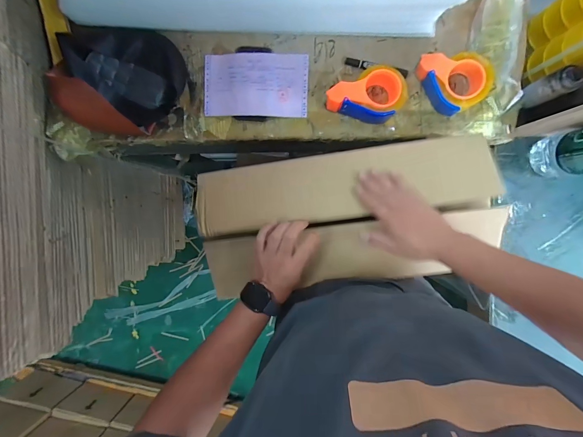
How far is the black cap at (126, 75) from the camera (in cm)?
63.8
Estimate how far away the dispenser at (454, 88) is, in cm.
62.0
